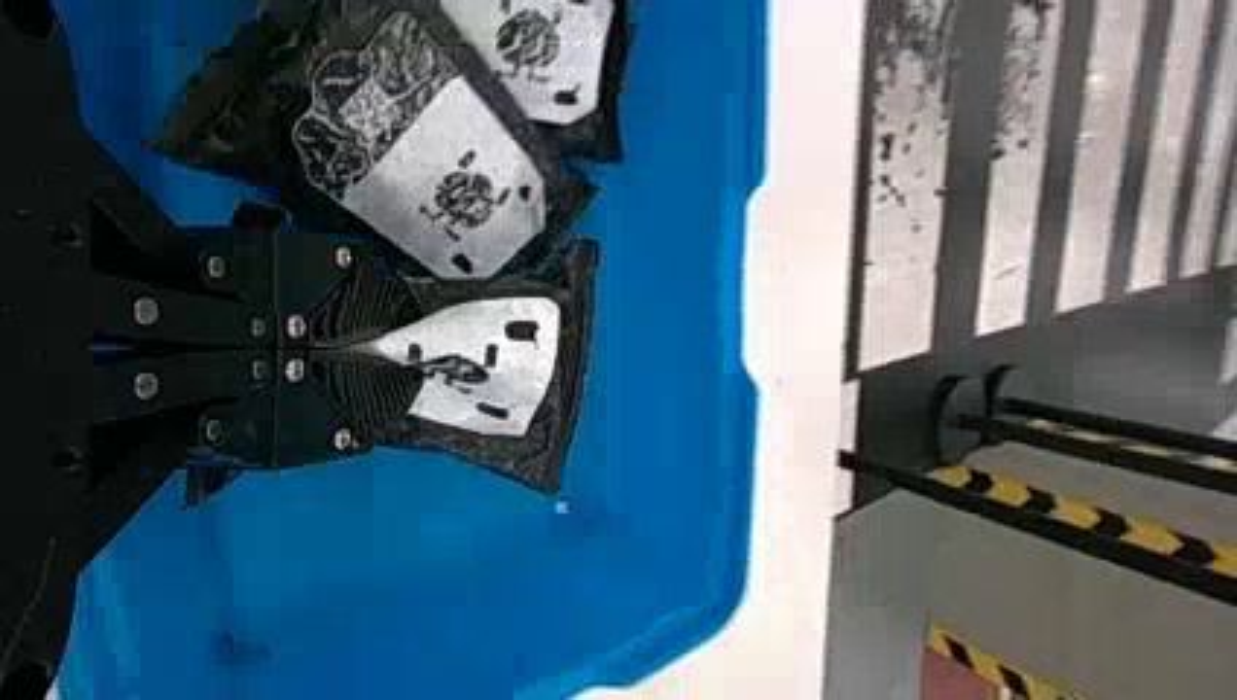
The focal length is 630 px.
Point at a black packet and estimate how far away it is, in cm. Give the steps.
Position in the image: (348, 109)
Endpoints: (230, 44), (575, 216)
Apparent size = sqrt((575 - 230)^2 + (216 - 44)^2) = 385 px
True size ≈ 12.1 cm
Depth = focal length * true size / apparent size = 630 * 12.1 / 385 = 19.8 cm
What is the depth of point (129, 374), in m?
0.103
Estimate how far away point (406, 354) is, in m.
0.152
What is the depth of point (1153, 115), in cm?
298.1
